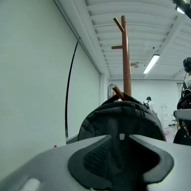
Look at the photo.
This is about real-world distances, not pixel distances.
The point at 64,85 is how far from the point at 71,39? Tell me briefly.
Around 96cm, point to point.
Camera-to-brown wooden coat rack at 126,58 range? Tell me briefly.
Somewhere near 29cm.
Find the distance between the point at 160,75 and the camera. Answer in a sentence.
I'd say 282cm.
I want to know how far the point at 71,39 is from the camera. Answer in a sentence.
Its depth is about 136cm.
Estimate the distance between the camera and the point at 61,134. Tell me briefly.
Close to 110cm.
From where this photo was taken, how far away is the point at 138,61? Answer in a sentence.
I'd say 248cm.
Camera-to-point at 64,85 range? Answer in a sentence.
It's about 129cm away.
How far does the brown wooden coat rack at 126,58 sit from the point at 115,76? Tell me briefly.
Roughly 380cm in a straight line.
